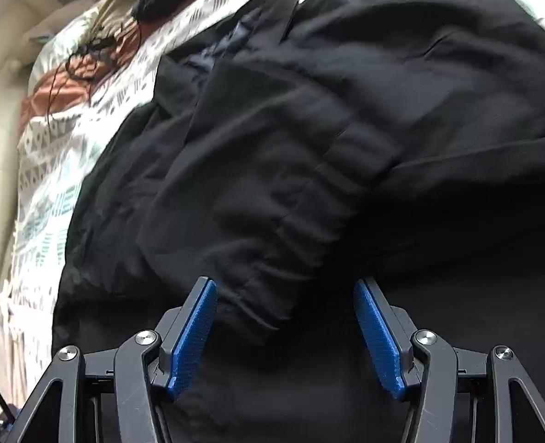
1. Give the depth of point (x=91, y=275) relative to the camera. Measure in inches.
8.1
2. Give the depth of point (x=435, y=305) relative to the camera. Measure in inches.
3.7
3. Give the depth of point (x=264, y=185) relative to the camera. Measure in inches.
5.0
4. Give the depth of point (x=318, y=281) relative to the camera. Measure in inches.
4.7
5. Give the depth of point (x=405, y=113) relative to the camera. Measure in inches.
4.3
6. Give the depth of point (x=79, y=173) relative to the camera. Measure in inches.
15.4
